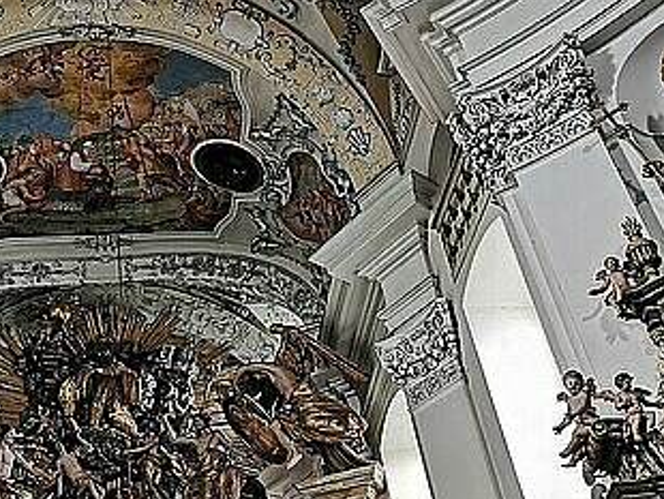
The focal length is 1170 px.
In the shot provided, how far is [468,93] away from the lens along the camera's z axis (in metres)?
7.84

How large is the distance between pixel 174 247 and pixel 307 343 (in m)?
2.38

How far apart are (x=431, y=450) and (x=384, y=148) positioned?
103 inches

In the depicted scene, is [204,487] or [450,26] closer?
[450,26]

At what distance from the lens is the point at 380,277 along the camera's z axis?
9644mm

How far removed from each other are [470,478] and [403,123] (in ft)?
9.98

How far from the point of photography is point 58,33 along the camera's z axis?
10003 mm

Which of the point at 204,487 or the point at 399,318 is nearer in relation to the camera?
the point at 399,318

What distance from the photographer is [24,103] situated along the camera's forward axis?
34.8 feet

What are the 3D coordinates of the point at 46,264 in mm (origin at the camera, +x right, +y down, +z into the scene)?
(-3039, 158, 12183)

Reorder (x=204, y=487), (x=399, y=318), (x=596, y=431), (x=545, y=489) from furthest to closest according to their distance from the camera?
(x=204, y=487), (x=399, y=318), (x=545, y=489), (x=596, y=431)

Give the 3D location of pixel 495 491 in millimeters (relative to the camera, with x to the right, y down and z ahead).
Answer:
(1079, 1605, 7835)

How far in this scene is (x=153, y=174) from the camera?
11.6 meters

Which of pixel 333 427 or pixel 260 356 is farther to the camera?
pixel 260 356

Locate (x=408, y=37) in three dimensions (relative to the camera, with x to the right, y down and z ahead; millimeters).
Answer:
(530, -1497, 8356)

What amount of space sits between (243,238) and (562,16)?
5.35 meters

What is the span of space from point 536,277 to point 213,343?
6.48 m

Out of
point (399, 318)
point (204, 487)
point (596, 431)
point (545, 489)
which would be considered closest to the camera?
point (596, 431)

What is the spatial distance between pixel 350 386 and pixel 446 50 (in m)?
3.98

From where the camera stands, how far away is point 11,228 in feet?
39.0

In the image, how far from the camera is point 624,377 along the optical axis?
5858 mm

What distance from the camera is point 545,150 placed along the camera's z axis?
7335 millimetres

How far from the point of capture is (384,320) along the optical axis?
9499 mm
